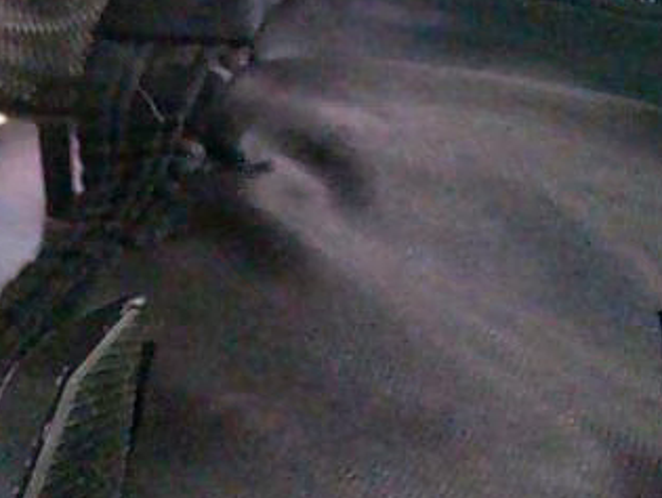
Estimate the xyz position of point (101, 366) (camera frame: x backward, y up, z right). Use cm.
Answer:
(-9.4, -1.3, -2.5)

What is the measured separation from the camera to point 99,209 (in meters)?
0.145

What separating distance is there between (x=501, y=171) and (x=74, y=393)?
8.6 centimetres

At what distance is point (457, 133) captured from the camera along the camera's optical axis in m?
0.151

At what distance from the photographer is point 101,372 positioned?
9.4 centimetres

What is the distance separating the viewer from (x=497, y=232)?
13.6cm

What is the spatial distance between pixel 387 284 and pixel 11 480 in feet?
0.206

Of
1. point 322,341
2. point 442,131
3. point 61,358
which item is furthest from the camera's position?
point 442,131

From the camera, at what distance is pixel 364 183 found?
0.458 ft

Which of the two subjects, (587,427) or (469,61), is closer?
(587,427)

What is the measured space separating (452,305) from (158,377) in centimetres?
4.3

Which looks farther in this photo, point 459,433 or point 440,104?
point 440,104

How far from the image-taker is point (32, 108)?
30.73 inches

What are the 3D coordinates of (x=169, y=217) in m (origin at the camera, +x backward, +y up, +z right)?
(-0.141, 0.005, -0.027)

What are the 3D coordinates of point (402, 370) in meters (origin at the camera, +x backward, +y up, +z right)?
(-0.114, -0.016, 0.009)

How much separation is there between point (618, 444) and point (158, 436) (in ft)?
0.192

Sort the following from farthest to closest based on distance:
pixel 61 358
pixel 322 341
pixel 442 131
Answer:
pixel 442 131, pixel 322 341, pixel 61 358

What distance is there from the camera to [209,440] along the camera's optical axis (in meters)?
0.109

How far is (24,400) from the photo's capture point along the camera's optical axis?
84 mm

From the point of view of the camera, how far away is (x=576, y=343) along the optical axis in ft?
0.389

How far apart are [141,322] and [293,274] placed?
0.100 ft
